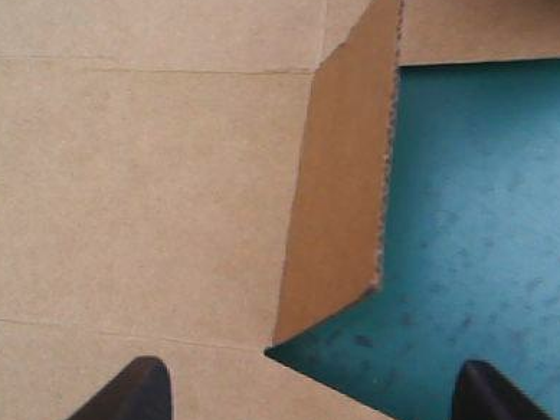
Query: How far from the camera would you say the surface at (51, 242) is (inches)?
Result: 10 inches, roughly.
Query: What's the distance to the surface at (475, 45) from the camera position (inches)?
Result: The surface at (475, 45) sits about 9 inches away.
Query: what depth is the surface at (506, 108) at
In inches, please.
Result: Looks like 9 inches.
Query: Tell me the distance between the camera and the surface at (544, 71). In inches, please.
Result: Roughly 9 inches from the viewpoint.
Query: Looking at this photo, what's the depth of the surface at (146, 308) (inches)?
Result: Roughly 10 inches.
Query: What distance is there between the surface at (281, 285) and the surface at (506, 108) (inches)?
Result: I get 4 inches.
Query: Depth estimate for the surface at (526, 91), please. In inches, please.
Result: 9 inches.
